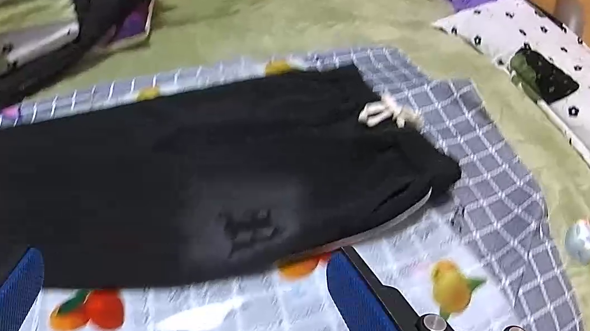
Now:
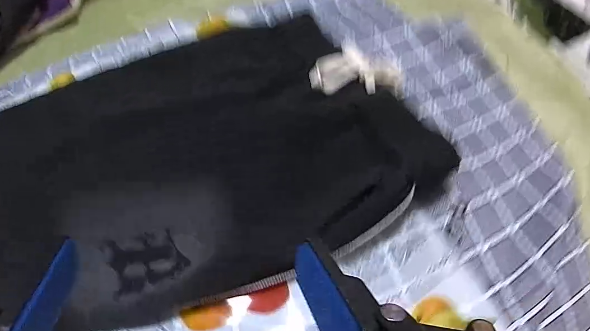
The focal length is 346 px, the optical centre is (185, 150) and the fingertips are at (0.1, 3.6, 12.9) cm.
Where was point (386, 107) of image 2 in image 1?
[412, 137]
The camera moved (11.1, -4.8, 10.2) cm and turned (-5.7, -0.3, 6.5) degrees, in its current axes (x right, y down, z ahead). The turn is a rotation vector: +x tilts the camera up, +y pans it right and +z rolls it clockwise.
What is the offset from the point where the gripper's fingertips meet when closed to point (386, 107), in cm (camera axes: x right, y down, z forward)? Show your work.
In image 1: (412, 137)
Lens distortion: too large to triangulate
Depth ~ 27.4 cm
Right of the camera ~ 18.2 cm
Down from the camera ~ -4.0 cm
From the fingertips = (right, down, depth) - fingertips = (18.2, -4.0, 27.4) - (0.1, 3.6, 12.9) = (18.1, -7.6, 14.5) cm
Would the fingertips close on that exact spot? no
